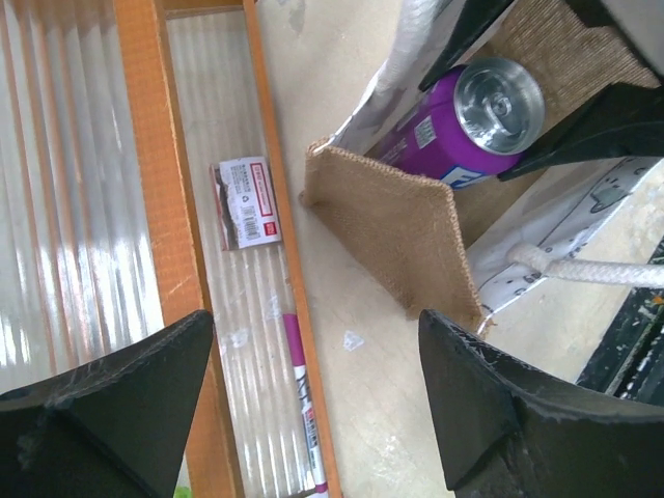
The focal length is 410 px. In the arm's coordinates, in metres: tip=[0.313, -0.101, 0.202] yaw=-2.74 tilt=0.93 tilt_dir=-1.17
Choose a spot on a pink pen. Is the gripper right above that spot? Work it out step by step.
Pink pen: at (292, 324)
Spot straight below the gripper: (323, 304)
Gap right in the picture: about -0.024 m
Gap up in the picture: about -0.015 m
Picture right, in the arm's axes = (cos(yaw), sin(yaw)) = (cos(-2.74), sin(-2.74)) = (-0.920, -0.391)
Picture up, in the arm's axes = (-sin(yaw), cos(yaw)) = (0.391, -0.920)
Move = gap right * picture right + gap up * picture up = -0.024 * (-0.920, -0.391) + (-0.015) * (0.391, -0.920) = (0.016, 0.023) m
Goal = tip + move = (0.313, -0.101) + (0.016, 0.023) = (0.329, -0.078) m
Length of the move = sqrt(0.016^2 + 0.023^2) = 0.028 m
Lined up (within 0.02 m)? 0.028 >= 0.02, so no
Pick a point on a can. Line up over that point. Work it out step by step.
Can: at (471, 129)
Spot straight below the gripper: (323, 304)
Gap right in the picture: about 0.079 m
Gap up in the picture: about 0.095 m
Picture right, in the arm's axes = (cos(yaw), sin(yaw)) = (cos(-2.74), sin(-2.74)) = (-0.920, -0.391)
Picture up, in the arm's axes = (-sin(yaw), cos(yaw)) = (0.391, -0.920)
Move = gap right * picture right + gap up * picture up = 0.079 * (-0.920, -0.391) + 0.095 * (0.391, -0.920) = (-0.036, -0.118) m
Goal = tip + move = (0.313, -0.101) + (-0.036, -0.118) = (0.277, -0.219) m
Length of the move = sqrt((-0.036)^2 + (-0.118)^2) = 0.123 m
Lined up before the move (within 0.02 m)? 0.123 >= 0.02, so no
